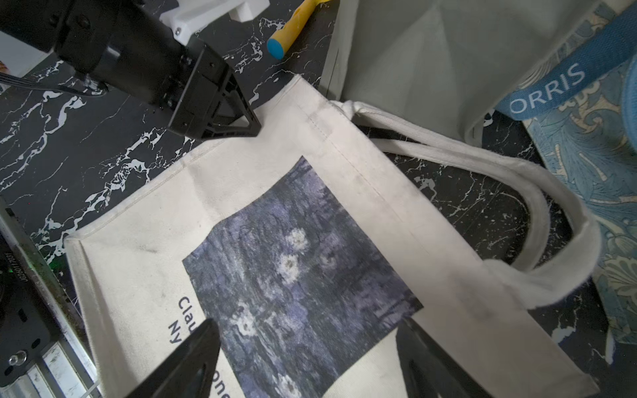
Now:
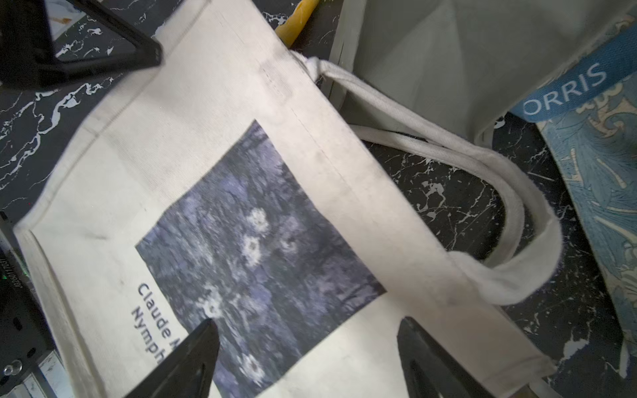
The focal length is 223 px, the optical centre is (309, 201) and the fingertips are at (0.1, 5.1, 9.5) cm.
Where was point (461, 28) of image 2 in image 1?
[448, 31]
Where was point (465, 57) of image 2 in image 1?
[450, 57]
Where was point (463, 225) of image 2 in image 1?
[454, 218]
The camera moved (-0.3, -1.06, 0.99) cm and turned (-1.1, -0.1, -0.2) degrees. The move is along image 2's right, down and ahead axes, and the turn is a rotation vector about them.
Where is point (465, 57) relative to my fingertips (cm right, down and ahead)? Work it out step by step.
Same point in image 1: (450, 57)
Lens distortion: small
Without the rotation = (450, 57) rotated by (1.1, 0.1, 0.2) degrees = (453, 51)
Parallax in x = 453 − 465 = -12 px
Pixels from centre = 453 − 309 = 144 px
Depth = (focal length × move right − pixels from centre × move ahead) / parallax = (223 × (-0.3) − 144 × 0.99) / (-12) = (-66.9 − 142.56) / (-12) = -209.46 / (-12) = 17.5 cm
Right of the camera ≈ 12.3 cm
Down from the camera ≈ -10.6 cm
From the fingertips = (right, down, depth) − fingertips = (12.3, -10.6, 17.5) − (0.1, 5.1, 9.5) = (12.2, -15.7, 8.0) cm
Between the fingers? no
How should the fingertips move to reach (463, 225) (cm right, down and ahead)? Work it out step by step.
Same point in image 1: (454, 218)
Lens distortion: small, but non-square pixels can throw off triangulation
Depth ≈ 24.6 cm
Right of the camera ≈ 17.1 cm
Down from the camera ≈ 2.4 cm
From the fingertips = (right, down, depth) − fingertips = (17.1, 2.4, 24.6) − (0.1, 5.1, 9.5) = (17.0, -2.7, 15.1) cm
Between the fingers? no
